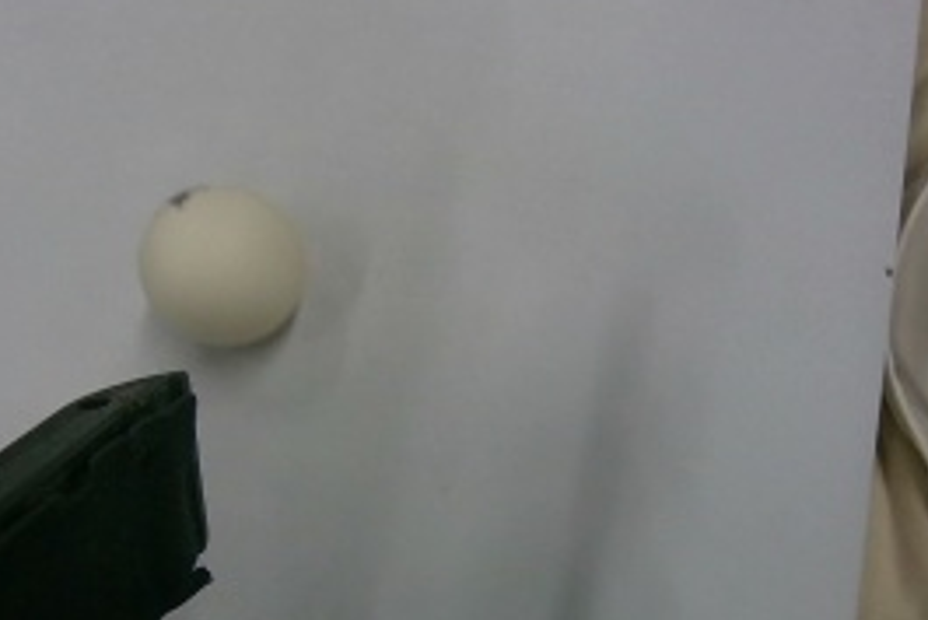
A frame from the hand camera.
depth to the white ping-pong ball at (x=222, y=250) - 18 centimetres.
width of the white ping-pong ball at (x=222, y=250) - 4 centimetres.
